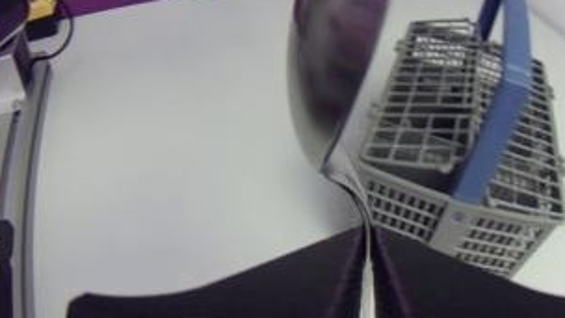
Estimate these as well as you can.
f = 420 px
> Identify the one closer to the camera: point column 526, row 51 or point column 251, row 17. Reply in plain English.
In the depth comparison of point column 526, row 51 and point column 251, row 17, the closer one is point column 526, row 51.
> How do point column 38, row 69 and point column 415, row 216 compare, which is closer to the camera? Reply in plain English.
In this photo, of point column 38, row 69 and point column 415, row 216, the one closer to the camera is point column 415, row 216.
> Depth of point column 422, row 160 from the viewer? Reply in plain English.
From the lens, point column 422, row 160 is about 27.0 cm away.
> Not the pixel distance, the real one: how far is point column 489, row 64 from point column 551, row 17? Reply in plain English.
The estimated distance from point column 551, row 17 to point column 489, row 64 is 51.8 cm.
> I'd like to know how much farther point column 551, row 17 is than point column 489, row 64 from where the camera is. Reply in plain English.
The extra depth of point column 551, row 17 over point column 489, row 64 is 33.8 cm.
